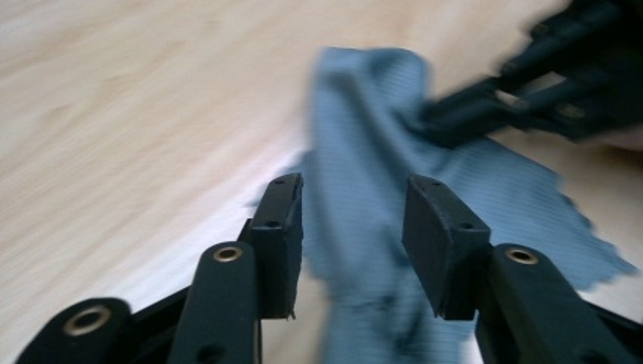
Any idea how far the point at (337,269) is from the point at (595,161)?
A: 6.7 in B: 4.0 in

A

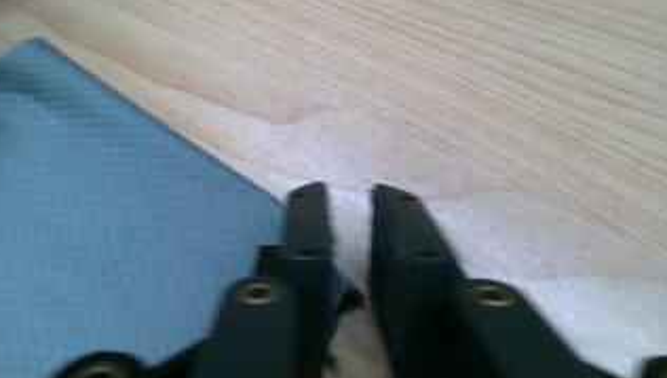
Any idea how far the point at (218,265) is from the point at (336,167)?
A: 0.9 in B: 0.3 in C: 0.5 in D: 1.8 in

D

